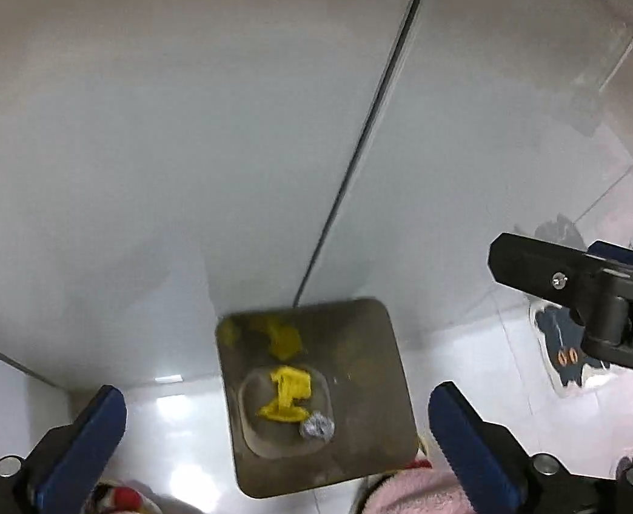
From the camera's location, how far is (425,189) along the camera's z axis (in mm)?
265

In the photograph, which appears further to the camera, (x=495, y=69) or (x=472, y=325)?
(x=472, y=325)

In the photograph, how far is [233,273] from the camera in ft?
1.014

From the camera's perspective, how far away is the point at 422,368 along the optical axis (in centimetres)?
76.1

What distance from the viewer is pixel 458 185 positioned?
27.1cm

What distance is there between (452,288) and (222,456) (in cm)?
48.4

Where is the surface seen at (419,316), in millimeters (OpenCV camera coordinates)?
(174, 97, 602)

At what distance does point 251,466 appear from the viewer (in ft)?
1.003

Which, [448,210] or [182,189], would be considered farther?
[448,210]

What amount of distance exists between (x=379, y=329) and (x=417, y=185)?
0.201m

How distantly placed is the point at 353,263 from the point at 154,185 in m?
0.205

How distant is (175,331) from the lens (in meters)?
0.394

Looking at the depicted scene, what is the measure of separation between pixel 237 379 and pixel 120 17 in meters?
0.325

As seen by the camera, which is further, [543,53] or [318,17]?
[543,53]

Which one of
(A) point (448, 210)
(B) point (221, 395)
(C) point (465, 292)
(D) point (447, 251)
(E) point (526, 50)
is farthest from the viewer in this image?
(B) point (221, 395)

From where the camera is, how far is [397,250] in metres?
0.347

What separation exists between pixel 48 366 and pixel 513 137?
575 millimetres

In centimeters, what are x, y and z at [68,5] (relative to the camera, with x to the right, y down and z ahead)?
(-8.6, -9.5, 9.0)

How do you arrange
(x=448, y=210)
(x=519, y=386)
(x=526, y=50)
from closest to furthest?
(x=526, y=50), (x=448, y=210), (x=519, y=386)

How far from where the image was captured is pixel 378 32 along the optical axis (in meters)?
0.145

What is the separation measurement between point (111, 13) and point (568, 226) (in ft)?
1.644

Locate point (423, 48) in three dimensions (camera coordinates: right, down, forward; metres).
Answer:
(0.054, -0.102, 0.157)

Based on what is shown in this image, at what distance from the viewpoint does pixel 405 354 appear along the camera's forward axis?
0.768 meters
